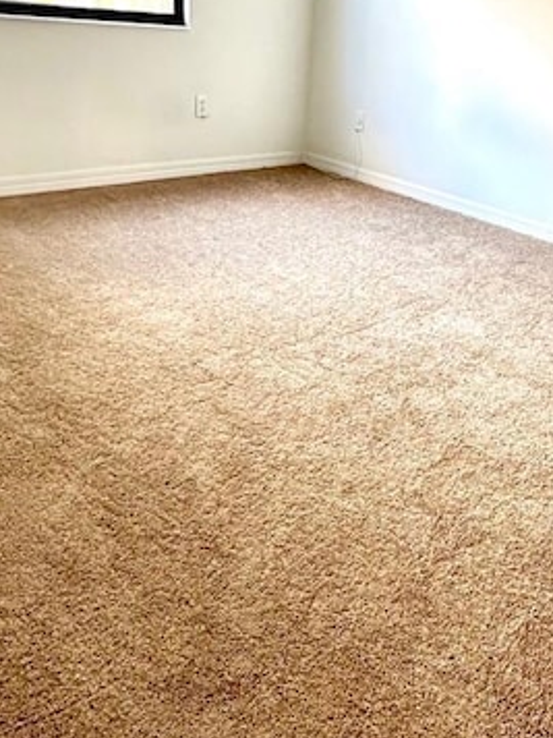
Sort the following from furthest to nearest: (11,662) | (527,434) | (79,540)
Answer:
(527,434), (79,540), (11,662)

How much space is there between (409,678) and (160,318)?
144 centimetres

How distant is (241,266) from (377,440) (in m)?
1.21

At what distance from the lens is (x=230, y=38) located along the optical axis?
146 inches

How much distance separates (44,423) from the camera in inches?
71.2

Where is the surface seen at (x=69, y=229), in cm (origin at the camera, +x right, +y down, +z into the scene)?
(-83, -61, 304)

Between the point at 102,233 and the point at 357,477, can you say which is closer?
the point at 357,477

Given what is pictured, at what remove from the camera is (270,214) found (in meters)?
3.35

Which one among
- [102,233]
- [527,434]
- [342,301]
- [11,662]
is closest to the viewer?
[11,662]

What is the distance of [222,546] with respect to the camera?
1.45 m

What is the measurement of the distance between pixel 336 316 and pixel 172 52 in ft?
6.58

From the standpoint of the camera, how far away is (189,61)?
3.62 metres

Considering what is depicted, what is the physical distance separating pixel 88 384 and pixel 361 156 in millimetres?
2568

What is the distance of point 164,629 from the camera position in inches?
50.9

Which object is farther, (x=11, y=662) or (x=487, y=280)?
(x=487, y=280)

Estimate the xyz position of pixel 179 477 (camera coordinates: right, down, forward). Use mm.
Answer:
(-194, 219, 1629)

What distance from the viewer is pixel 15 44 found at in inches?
122

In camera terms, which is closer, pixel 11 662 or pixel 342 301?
pixel 11 662

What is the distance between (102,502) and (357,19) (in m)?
3.20

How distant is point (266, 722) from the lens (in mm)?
1138

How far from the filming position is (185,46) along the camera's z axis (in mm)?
3569

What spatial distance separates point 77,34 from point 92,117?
0.39 m

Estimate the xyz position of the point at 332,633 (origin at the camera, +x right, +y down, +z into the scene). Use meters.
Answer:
(0.11, 0.44, 1.27)
